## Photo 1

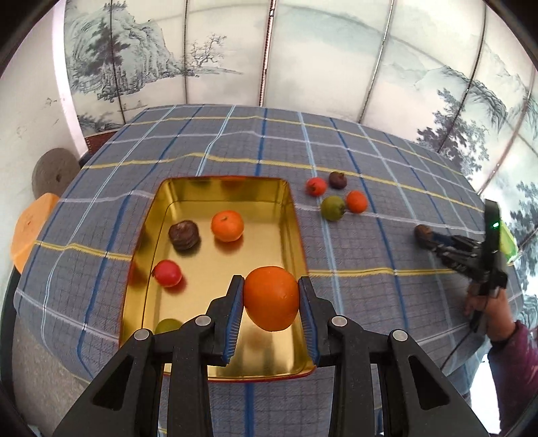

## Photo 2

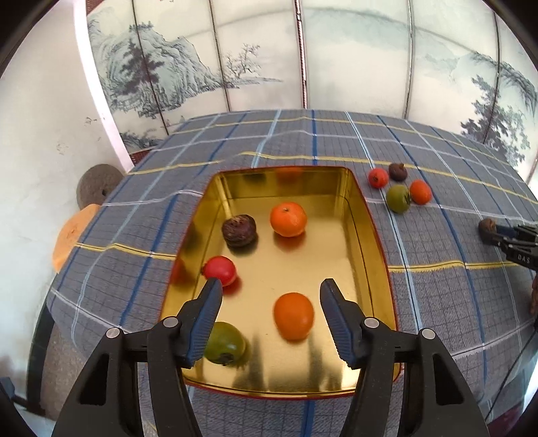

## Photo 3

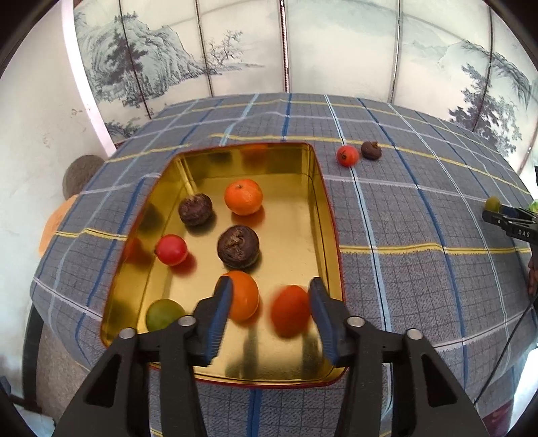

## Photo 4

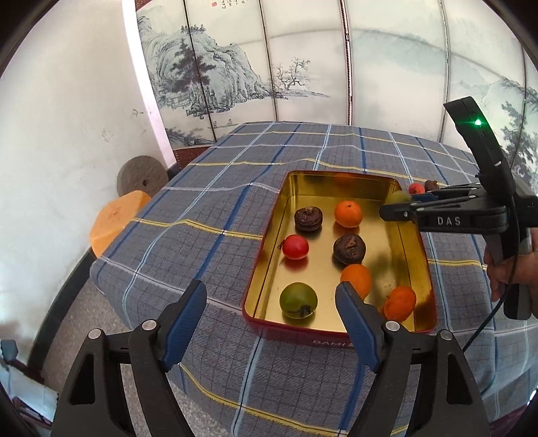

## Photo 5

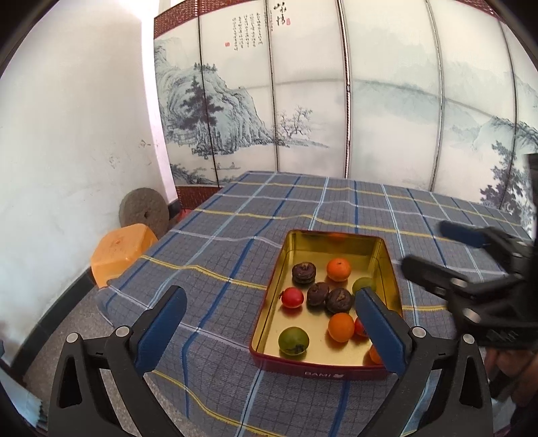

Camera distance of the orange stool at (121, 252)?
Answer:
68.4 cm
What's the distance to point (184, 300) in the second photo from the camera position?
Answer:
17.6 cm
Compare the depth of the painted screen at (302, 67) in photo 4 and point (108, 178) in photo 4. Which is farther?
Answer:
point (108, 178) in photo 4
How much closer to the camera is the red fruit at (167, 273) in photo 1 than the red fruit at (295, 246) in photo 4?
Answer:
3.8 cm
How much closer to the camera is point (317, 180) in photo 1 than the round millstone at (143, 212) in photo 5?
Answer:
111.4 cm
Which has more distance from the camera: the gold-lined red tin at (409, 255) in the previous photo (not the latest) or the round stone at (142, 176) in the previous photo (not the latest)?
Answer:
the round stone
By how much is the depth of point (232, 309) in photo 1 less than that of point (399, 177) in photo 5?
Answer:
82.2 cm
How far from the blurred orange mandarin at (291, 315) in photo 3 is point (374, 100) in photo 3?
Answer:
100.8 cm
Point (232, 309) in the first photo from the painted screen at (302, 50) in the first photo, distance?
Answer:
96.9 cm
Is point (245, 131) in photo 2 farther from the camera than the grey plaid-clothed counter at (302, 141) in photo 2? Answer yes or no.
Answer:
yes
